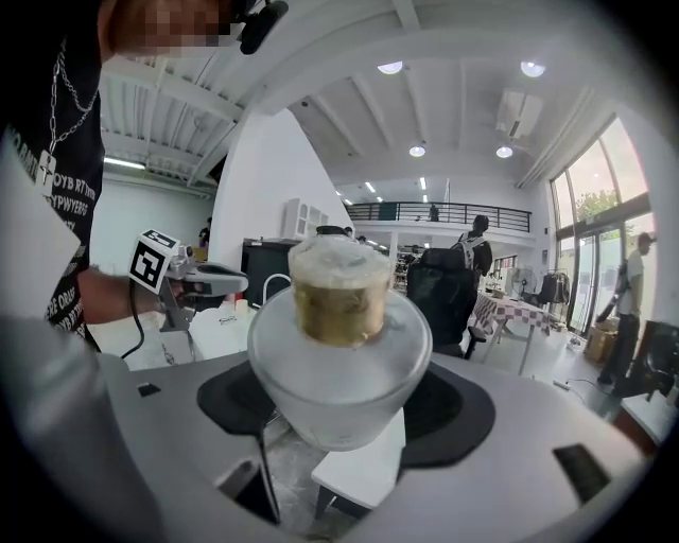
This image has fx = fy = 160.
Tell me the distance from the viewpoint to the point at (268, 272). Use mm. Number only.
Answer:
1228
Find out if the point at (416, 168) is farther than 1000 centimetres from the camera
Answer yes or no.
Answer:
No
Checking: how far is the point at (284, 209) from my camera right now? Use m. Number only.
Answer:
2.665
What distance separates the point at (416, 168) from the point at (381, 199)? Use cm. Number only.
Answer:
206.8
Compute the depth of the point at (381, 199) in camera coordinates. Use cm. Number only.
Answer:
694.0
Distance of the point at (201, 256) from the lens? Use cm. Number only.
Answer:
201.5
